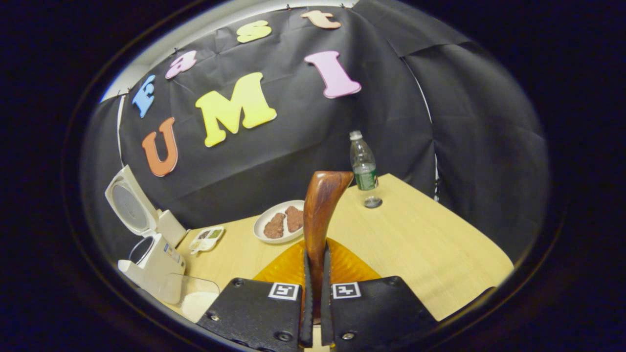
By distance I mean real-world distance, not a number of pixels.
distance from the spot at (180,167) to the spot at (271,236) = 0.626 meters.
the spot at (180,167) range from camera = 0.571 meters.
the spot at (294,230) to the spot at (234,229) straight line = 0.283 meters.
